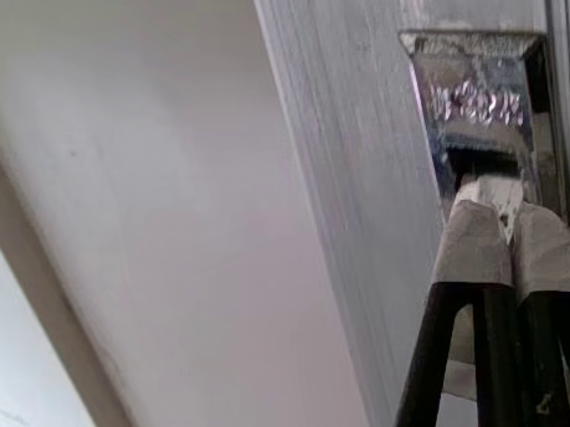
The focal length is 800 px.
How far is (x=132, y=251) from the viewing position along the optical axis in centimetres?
72.7

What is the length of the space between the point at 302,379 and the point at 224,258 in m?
0.117

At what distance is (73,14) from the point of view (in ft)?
1.957

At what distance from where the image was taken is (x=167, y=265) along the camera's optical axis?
0.699m

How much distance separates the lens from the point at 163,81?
1.869 feet

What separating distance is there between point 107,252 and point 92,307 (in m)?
0.113

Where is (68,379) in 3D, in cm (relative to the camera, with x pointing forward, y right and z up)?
(91.8, -22.7, -18.1)

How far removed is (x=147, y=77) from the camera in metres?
0.579

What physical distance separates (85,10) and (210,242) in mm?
183

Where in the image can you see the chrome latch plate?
(481, 98)

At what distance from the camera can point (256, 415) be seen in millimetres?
739

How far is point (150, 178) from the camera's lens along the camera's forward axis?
0.645m

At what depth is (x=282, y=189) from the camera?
54.2cm

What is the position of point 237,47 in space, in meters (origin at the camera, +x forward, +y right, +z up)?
(0.501, -0.025, 0.098)

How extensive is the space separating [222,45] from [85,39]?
13.9 centimetres
